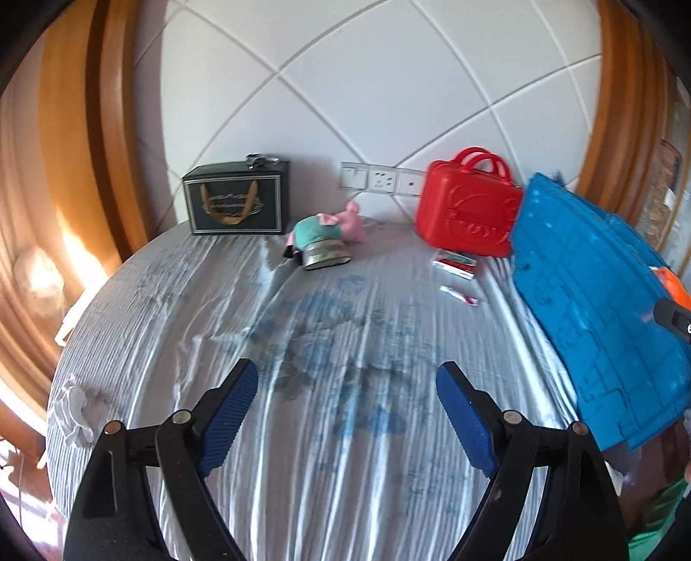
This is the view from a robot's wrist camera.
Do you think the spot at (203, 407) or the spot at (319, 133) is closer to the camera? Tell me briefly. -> The spot at (203, 407).
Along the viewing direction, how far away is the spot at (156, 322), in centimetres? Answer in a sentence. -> The spot at (156, 322) sits about 42cm away.
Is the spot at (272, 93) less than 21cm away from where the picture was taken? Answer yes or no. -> no
